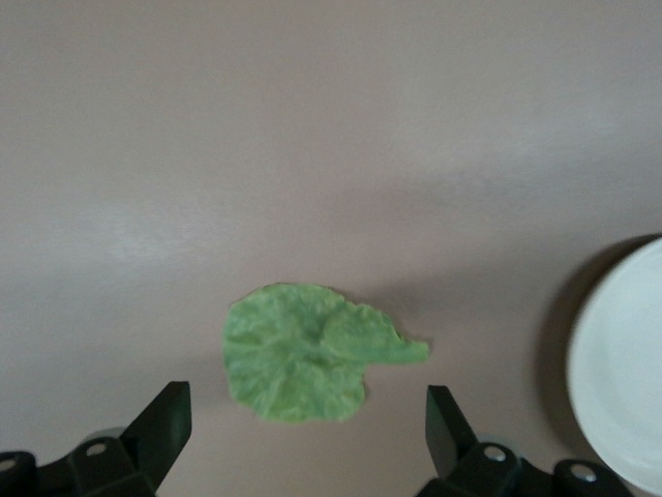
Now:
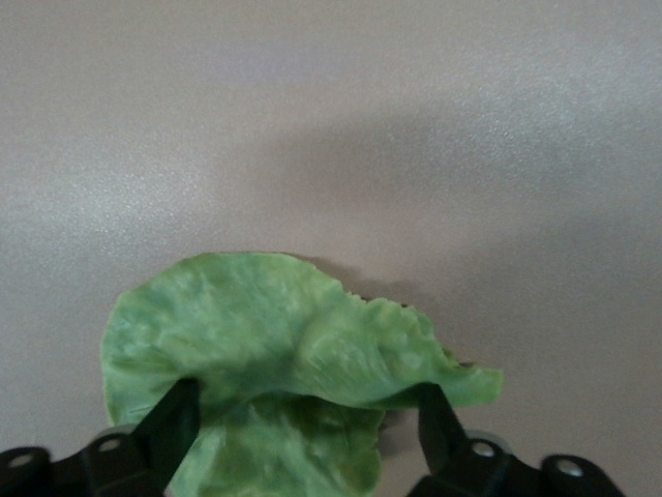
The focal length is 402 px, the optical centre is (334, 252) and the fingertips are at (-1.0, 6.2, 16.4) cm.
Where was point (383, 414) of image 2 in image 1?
[365, 364]
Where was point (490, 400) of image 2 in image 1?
[419, 360]
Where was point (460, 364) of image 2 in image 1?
[406, 340]
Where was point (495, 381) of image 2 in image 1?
[424, 350]
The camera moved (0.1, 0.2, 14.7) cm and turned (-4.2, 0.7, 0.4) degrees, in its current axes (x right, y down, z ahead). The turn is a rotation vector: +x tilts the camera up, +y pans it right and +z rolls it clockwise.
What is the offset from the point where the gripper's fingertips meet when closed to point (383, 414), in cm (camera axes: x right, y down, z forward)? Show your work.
Match in image 1: (365, 364)
Lens distortion: small
With the camera's turn undone = (365, 364) rotated by (4.2, -0.7, -0.4) degrees = (360, 333)
Parallax in y = 333 - 414 = -81 px
Pixels from centre = 333 - 252 = 81 px
Depth = (focal length × move down - pixels from centre × move ahead) / parallax = (402 × 0.2 - 81 × 14.7) / (-81) = (80.4 - 1190.7) / (-81) = -1110.3 / (-81) = 13.7 cm
Right of the camera = (x - centre x) × depth / focal length = (383 - 334) × 13.7 / 402 = 1.7 cm
Down from the camera = (y - centre y) × depth / focal length = (414 - 252) × 13.7 / 402 = 5.5 cm
Offset = (right, down, depth) - fingertips = (1.7, 5.5, 13.7) - (-1.0, 6.2, 16.4) = (2.7, -0.7, -2.7) cm
If I closed now, would that point be between the fingertips? maybe
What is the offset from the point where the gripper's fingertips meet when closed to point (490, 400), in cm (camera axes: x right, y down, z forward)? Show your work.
Match in image 1: (419, 360)
Lens distortion: small
With the camera's turn undone = (419, 360) rotated by (4.2, -0.7, -0.4) degrees = (413, 328)
Parallax in x = 413 - 490 = -77 px
Pixels from centre = 413 - 334 = 79 px
Depth = (focal length × move right - pixels from centre × move ahead) / parallax = (402 × 0.1 - 79 × 14.7) / (-77) = (40.2 - 1161.3) / (-77) = -1121.1 / (-77) = 14.6 cm
Right of the camera = (x - centre x) × depth / focal length = (490 - 334) × 14.6 / 402 = 5.7 cm
Down from the camera = (y - centre y) × depth / focal length = (400 - 252) × 14.6 / 402 = 5.4 cm
Offset = (right, down, depth) - fingertips = (5.7, 5.4, 14.6) - (-1.0, 6.2, 16.4) = (6.7, -0.8, -1.8) cm
If I closed now, would that point be between the fingertips? no
